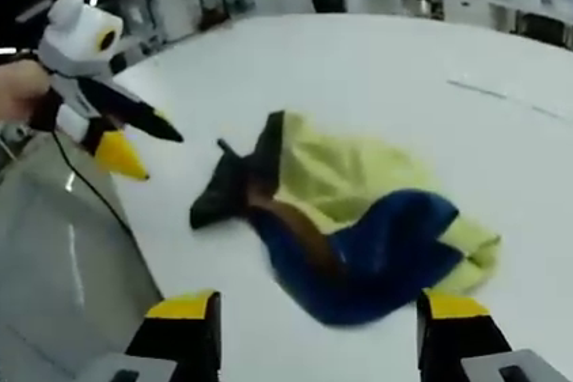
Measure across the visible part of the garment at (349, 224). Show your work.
Real size ≈ 15.7 cm
Endpoints: (295, 298), (403, 152)
Size in the image = √((403 − 295)² + (298 − 152)²) = 182 px
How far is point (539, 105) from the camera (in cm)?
39.9
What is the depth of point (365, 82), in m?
0.55
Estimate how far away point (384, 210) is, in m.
0.19
